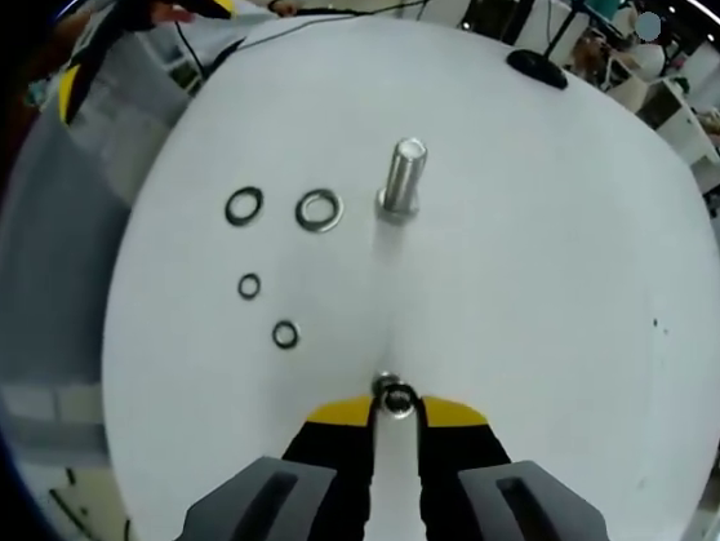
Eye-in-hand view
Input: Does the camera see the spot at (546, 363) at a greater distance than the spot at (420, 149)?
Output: yes
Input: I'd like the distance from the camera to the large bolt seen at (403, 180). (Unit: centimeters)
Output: roughly 15.4 cm
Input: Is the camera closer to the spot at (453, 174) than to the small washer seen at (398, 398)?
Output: no
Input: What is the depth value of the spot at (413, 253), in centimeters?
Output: roughly 18.8 cm
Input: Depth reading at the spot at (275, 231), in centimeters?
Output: roughly 19.2 cm
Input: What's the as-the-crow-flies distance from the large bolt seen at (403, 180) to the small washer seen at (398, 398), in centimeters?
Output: roughly 11.9 cm
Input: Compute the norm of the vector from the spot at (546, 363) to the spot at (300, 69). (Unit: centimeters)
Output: roughly 38.6 cm
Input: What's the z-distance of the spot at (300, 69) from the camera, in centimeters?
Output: roughly 25.4 cm
